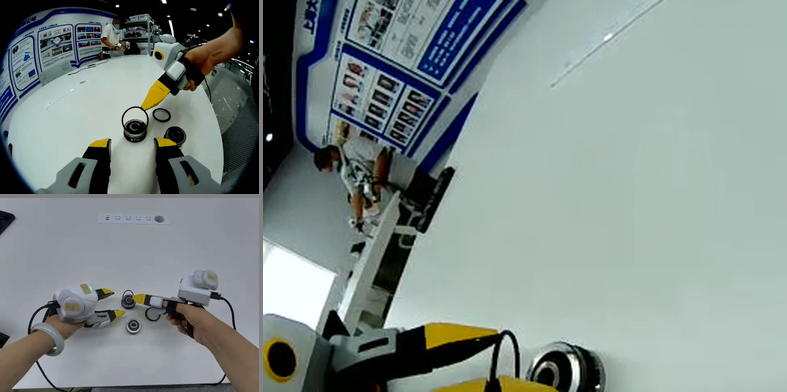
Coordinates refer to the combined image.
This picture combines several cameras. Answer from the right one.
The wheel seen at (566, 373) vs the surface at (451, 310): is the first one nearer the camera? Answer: Yep.
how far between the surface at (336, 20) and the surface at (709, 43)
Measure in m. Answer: Estimated: 3.012m.
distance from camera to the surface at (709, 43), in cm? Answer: It's about 18.6cm away.
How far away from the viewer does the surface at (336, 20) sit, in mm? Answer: Estimated at 2147mm.
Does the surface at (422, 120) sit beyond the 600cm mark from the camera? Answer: Nope.
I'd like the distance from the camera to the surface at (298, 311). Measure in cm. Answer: Around 328.5cm.
